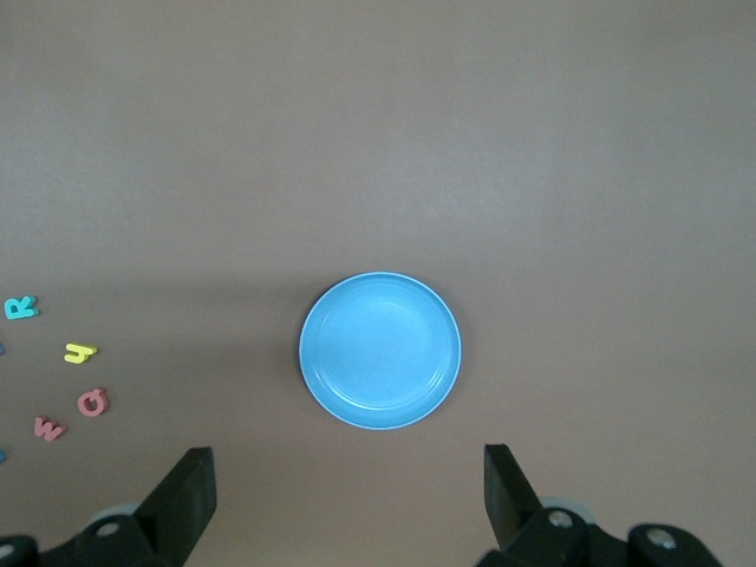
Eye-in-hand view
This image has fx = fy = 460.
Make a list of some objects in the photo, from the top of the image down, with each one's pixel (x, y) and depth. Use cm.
- blue plate: [378, 350], 57.6 cm
- pink letter: [93, 403], 58.5 cm
- pink letter: [50, 430], 58.1 cm

